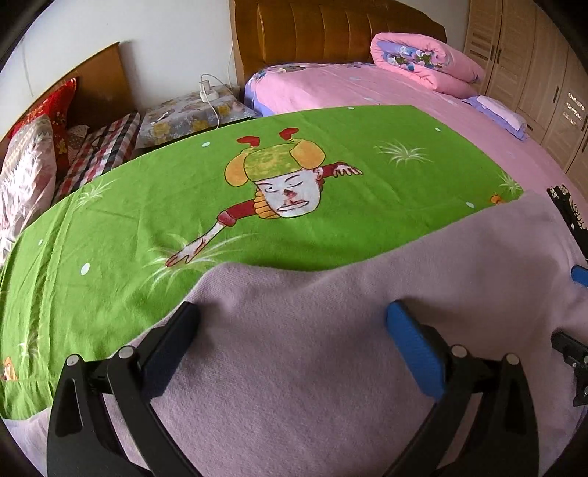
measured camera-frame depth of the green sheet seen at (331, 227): 16 cm.
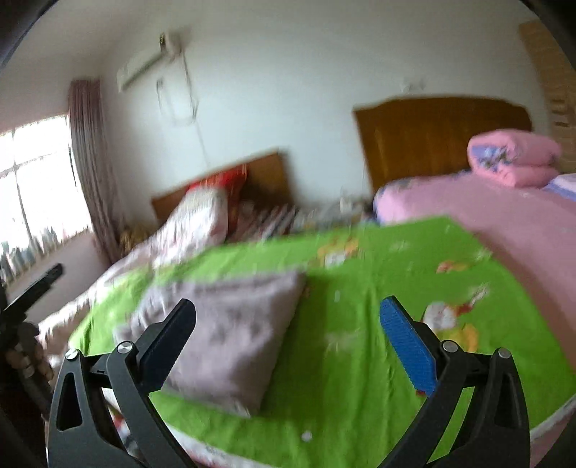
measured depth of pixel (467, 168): 116 cm.
